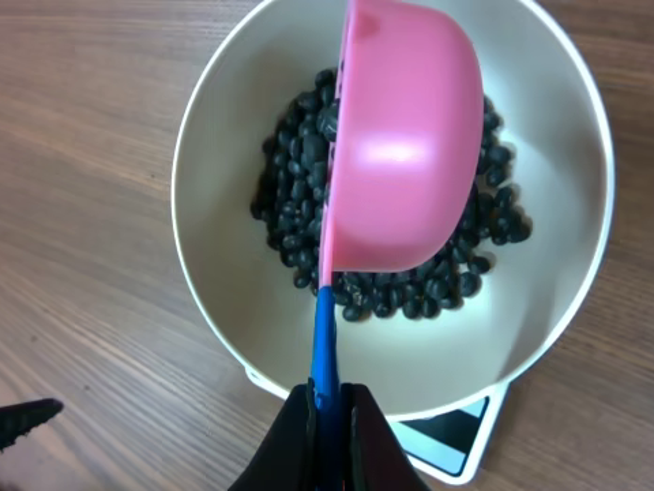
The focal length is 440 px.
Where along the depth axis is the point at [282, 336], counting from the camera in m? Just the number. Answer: 0.206
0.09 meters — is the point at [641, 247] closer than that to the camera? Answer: Nope.
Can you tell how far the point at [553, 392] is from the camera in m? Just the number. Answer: 0.230
